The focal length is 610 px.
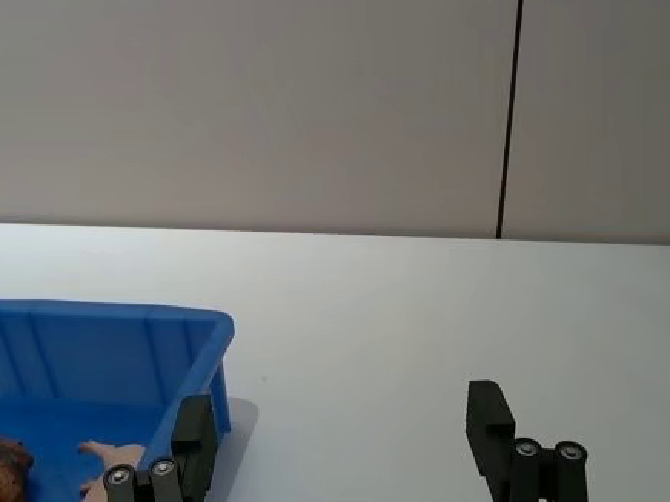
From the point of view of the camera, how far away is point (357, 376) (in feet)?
1.324

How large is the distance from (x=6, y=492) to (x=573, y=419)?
12.29 inches

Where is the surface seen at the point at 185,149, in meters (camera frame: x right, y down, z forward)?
(-0.143, -0.097, 0.574)

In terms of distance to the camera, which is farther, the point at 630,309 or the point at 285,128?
the point at 285,128

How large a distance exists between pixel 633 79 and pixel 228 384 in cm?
39.4

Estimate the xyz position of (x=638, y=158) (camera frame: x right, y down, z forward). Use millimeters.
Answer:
(258, -79, 517)

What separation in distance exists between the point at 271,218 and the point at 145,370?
0.262m

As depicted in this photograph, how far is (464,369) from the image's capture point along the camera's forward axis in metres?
0.407

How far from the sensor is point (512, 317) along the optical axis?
0.454 meters

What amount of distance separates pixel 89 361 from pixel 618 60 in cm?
45.0

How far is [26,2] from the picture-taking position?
1.722ft

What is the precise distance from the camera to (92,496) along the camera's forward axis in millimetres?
286

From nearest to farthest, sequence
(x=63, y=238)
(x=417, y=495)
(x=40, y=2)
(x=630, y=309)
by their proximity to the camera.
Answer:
(x=417, y=495) < (x=630, y=309) < (x=40, y=2) < (x=63, y=238)

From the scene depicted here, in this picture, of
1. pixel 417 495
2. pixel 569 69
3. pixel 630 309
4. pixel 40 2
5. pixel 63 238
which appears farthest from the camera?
pixel 63 238

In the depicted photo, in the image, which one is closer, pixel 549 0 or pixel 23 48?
pixel 549 0

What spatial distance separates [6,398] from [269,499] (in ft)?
0.625

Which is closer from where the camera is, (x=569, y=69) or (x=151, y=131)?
(x=569, y=69)

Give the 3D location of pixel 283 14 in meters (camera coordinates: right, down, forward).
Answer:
(-0.043, -0.198, 0.505)

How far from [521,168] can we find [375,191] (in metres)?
0.132

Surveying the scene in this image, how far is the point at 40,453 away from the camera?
1.135 feet

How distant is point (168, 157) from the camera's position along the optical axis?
0.581 m

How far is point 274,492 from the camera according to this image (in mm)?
325

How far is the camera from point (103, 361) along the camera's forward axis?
36.3 centimetres
